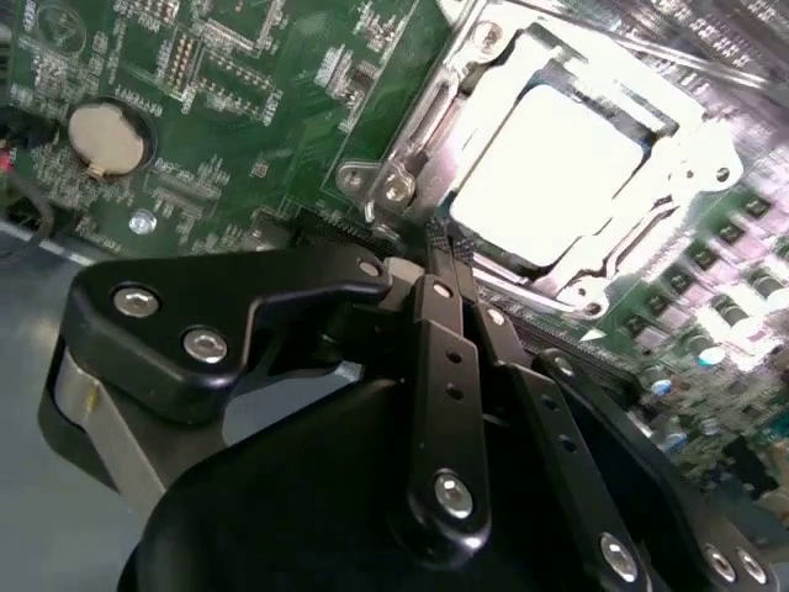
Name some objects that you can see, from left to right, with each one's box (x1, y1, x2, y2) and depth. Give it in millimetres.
1. green motherboard: [9, 0, 789, 482]; 137 mm
2. silver CPU socket: [338, 0, 743, 318]; 134 mm
3. cylindrical capacitor: [642, 365, 672, 396]; 180 mm
4. cylindrical capacitor: [650, 416, 688, 453]; 194 mm
5. cylindrical capacitor: [685, 333, 726, 366]; 171 mm
6. cylindrical capacitor: [715, 298, 762, 339]; 165 mm
7. cylindrical capacitor: [751, 270, 789, 311]; 157 mm

